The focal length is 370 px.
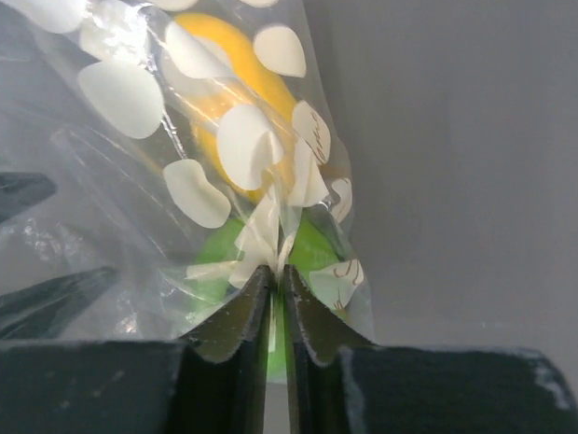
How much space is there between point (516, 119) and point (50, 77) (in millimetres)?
311

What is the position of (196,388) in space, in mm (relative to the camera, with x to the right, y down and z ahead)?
(-11, 20, 42)

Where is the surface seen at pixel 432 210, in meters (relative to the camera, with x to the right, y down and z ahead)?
(0.084, -0.004, 0.215)

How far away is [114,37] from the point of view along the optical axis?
0.197 meters

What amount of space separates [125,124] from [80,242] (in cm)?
10.4

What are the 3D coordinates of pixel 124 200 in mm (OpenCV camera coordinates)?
(-115, -12, 252)

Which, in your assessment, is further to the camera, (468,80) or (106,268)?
(106,268)

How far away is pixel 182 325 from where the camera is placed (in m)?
0.216

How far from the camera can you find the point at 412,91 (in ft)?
0.724

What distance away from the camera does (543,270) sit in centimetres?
20.1

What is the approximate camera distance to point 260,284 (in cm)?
12.2

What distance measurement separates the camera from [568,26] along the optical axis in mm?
204

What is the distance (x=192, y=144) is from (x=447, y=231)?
0.503 ft

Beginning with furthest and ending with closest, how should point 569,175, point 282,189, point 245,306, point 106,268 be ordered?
1. point 106,268
2. point 569,175
3. point 282,189
4. point 245,306

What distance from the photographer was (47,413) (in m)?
0.029

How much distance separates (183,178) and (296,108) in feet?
0.238

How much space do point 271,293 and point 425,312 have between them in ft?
0.388

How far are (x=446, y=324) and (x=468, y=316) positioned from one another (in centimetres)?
1.3

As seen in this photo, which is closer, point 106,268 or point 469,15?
point 469,15

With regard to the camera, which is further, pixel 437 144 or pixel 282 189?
pixel 437 144

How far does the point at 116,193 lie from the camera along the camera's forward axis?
0.254 meters

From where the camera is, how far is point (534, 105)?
206mm

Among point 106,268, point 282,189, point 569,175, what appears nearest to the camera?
point 282,189
